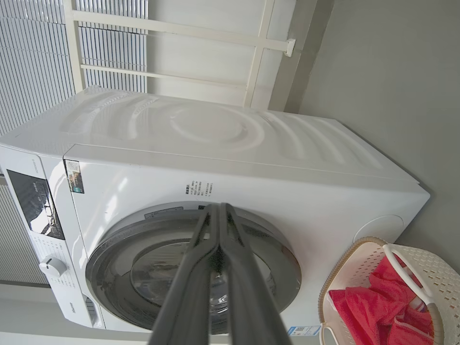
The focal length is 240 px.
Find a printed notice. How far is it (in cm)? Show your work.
Position in the image: (200, 188)
Edge pixels: (185, 186), (213, 190)
Span in pixels = sqrt((213 - 185)**2 + (190 - 186)**2) = 28 px
Real span ~ 5.0 cm
Distance from the camera = focal length * real span / span in pixels = 240 * 5.0 / 28 = 42.9 cm
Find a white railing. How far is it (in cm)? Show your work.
Position in the image: (259, 41)
Edge pixels: (69, 53), (291, 53)
Span in pixels = 291 - 69 = 222 px
Real span ~ 98.2 cm
Distance from the camera = focal length * real span / span in pixels = 240 * 98.2 / 222 = 106.2 cm
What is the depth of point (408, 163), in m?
0.51
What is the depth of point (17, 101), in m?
1.22
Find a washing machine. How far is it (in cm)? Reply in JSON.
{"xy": [119, 163], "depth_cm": 40.3}
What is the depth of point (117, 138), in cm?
46.7
